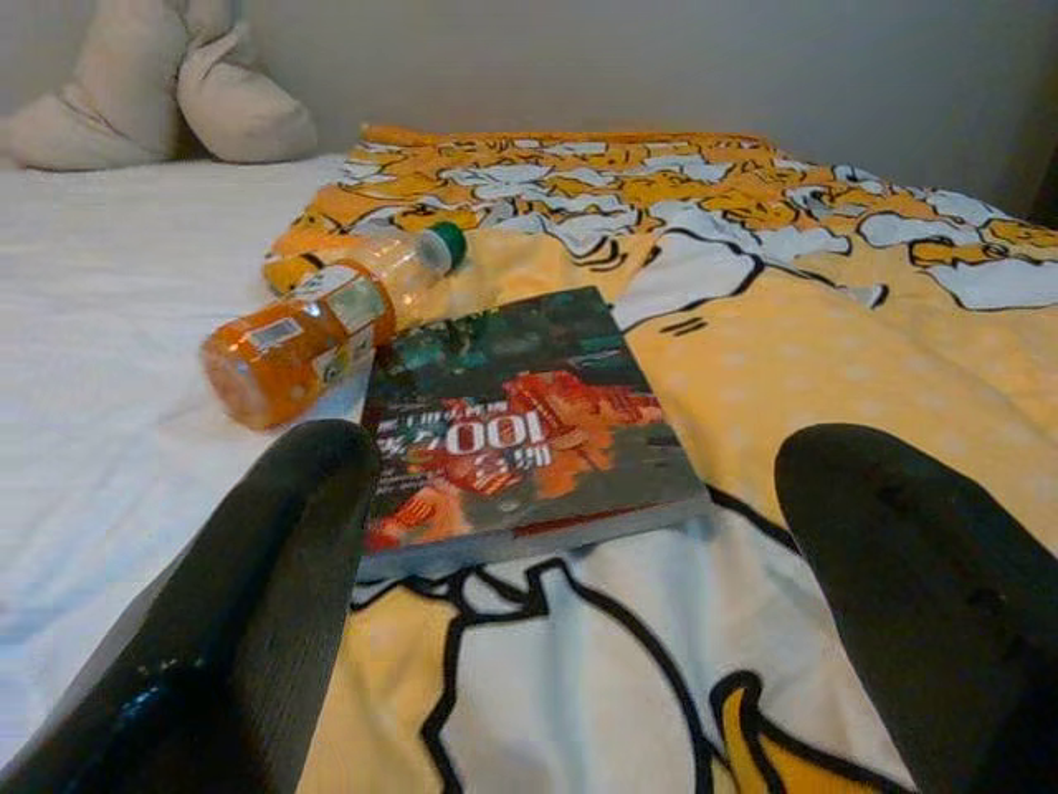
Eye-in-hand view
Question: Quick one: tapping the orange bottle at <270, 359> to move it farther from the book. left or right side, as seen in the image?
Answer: right

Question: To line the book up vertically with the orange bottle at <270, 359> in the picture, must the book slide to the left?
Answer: yes

